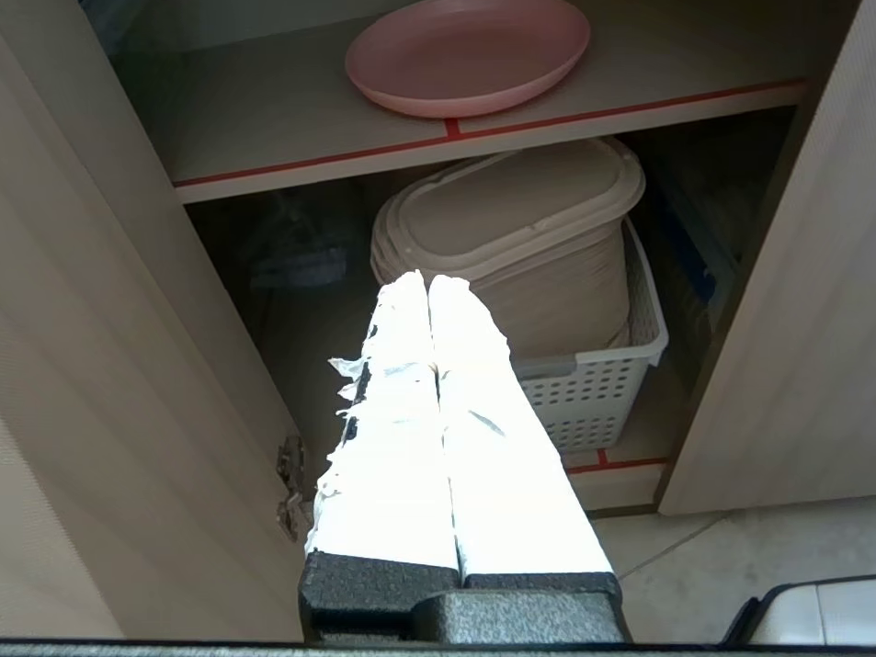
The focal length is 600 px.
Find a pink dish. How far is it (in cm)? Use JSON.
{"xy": [463, 53], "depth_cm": 52.8}
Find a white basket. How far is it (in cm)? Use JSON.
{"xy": [582, 389], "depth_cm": 61.4}
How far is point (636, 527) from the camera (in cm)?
72.4
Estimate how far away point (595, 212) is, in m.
0.51
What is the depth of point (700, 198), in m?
0.64
